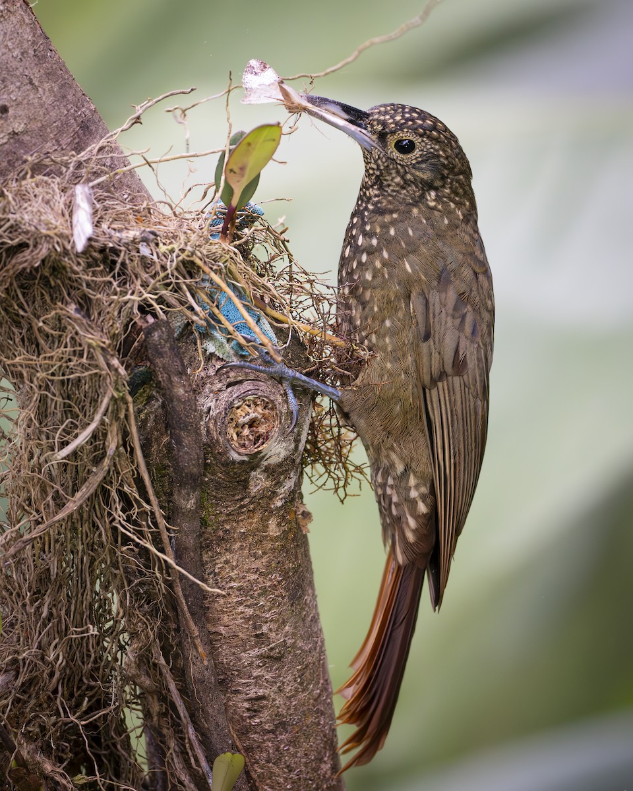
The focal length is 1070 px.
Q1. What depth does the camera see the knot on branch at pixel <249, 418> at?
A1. The depth is 26.9 centimeters.

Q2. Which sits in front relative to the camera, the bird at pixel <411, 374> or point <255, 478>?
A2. It's point <255, 478>.

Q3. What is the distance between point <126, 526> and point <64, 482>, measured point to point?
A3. About 1.9 centimeters, straight-line.

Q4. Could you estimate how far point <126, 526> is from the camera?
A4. Roughly 27.2 centimeters from the viewpoint.

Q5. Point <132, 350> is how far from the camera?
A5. I'd say 26.6 centimeters.

